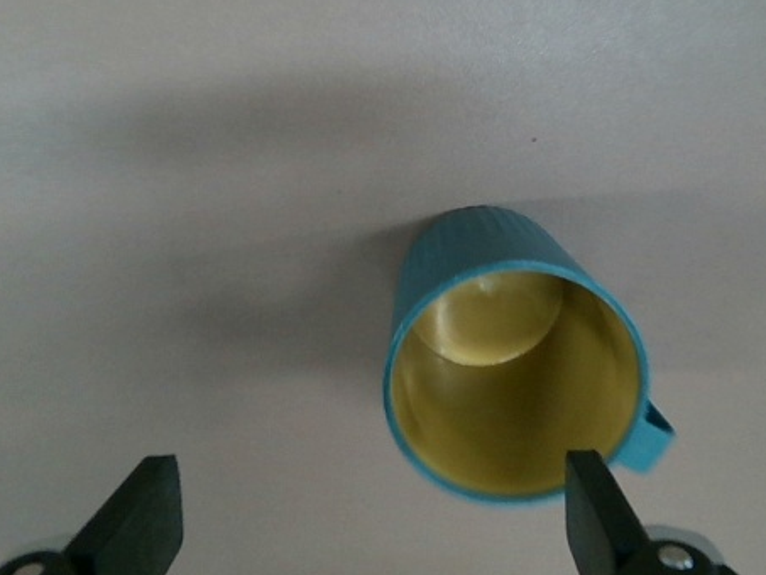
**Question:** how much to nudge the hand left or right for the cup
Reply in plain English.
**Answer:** 5.8 cm to the right.

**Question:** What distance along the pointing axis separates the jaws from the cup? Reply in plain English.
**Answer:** Estimated 13.7 cm.

